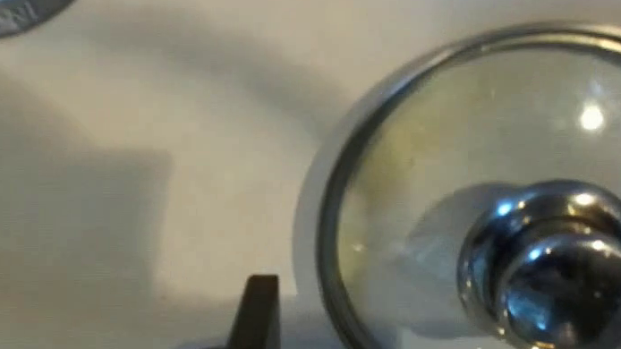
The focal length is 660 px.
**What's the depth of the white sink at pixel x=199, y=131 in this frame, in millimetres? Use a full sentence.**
The white sink at pixel x=199, y=131 is at a depth of 229 millimetres.

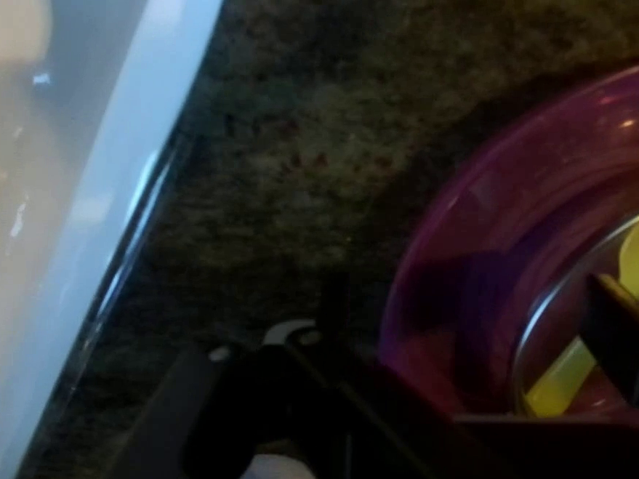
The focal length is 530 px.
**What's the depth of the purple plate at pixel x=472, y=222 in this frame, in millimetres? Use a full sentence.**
The purple plate at pixel x=472, y=222 is at a depth of 168 millimetres.

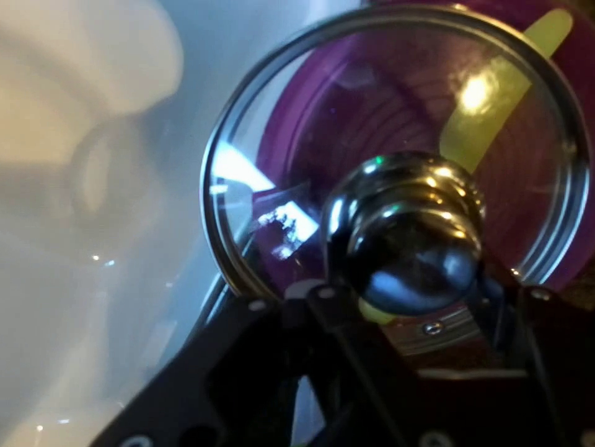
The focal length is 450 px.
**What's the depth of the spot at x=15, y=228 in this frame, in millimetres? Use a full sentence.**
The spot at x=15, y=228 is at a depth of 439 millimetres.

